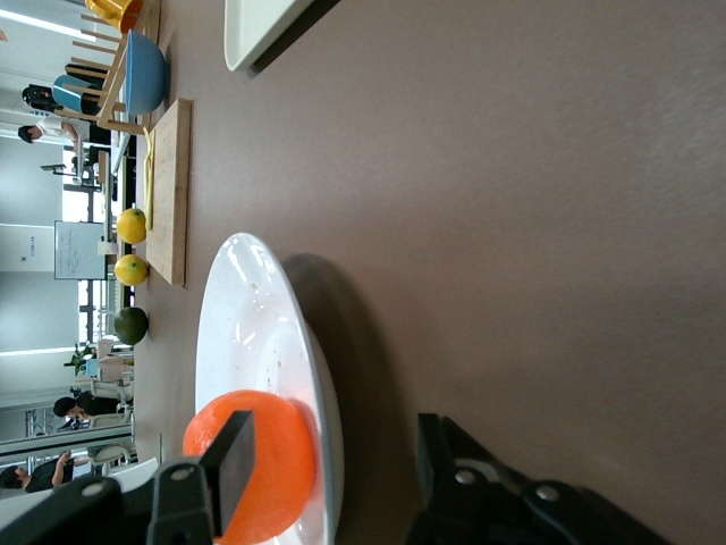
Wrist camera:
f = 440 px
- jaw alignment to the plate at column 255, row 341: left by 2.4 inches, up by 0.0 inches
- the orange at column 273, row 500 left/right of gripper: left
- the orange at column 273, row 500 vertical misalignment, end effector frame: down by 1.7 inches
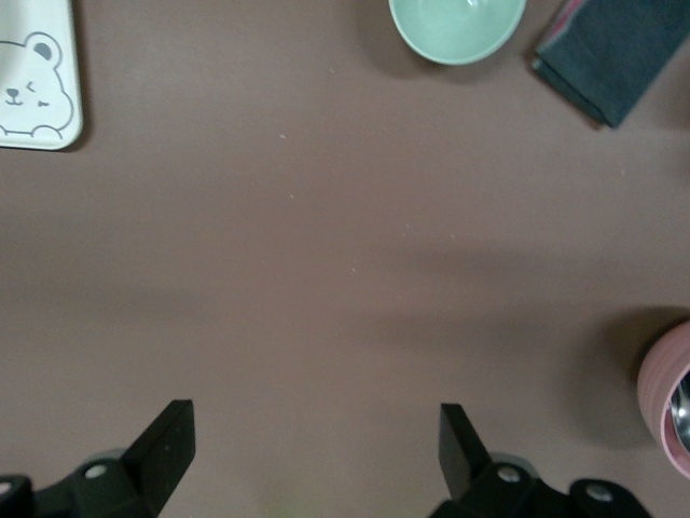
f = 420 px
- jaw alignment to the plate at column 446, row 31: right by 4.4 inches, up by 10.0 inches
